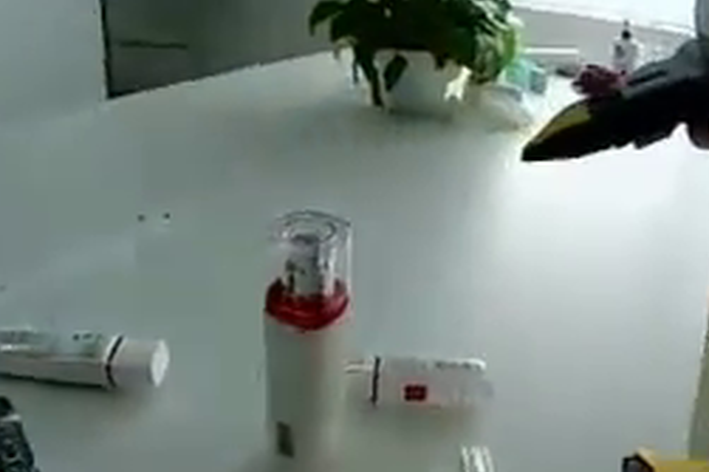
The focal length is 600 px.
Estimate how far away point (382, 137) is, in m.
0.99
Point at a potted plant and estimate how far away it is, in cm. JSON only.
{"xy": [433, 24], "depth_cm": 101.1}
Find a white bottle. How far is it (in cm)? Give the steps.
Position in the image: (306, 295)
Opposite edges: (264, 336), (346, 336)
Apparent span = 346 - 264 = 82 px
Actual span: about 4.4 cm
Distance from the camera = focal length * actual span / apparent span = 600 * 4.4 / 82 = 32.2 cm
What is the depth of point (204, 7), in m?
3.37
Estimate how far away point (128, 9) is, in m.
3.66
